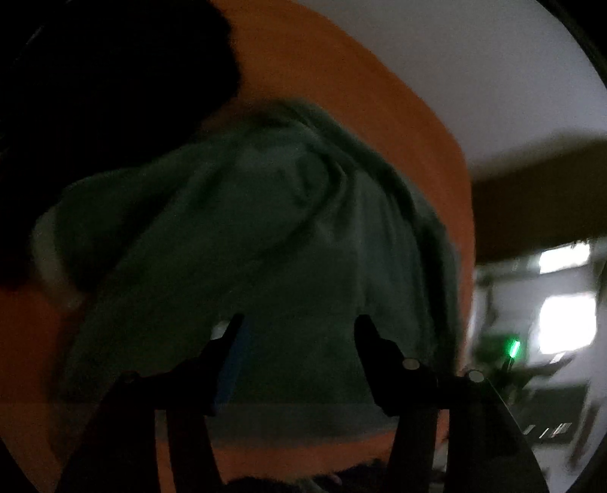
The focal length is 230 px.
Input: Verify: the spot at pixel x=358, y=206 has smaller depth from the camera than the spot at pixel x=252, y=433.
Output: no
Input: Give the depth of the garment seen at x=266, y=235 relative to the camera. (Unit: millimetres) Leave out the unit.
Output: 313
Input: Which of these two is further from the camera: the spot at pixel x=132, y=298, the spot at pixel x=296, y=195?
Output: spot at pixel x=296, y=195
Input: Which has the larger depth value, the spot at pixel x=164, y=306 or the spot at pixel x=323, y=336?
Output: spot at pixel x=323, y=336
